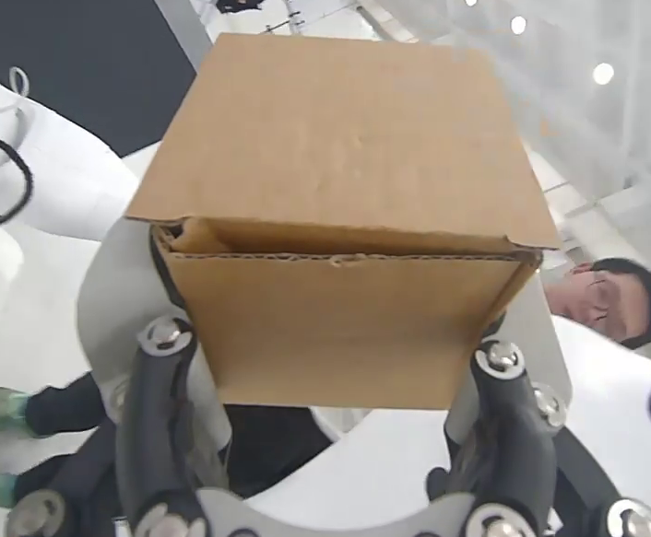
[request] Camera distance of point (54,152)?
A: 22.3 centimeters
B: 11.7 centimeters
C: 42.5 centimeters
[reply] C
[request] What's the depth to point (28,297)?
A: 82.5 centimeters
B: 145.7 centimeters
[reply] B
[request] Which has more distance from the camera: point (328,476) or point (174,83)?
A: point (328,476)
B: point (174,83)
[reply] B
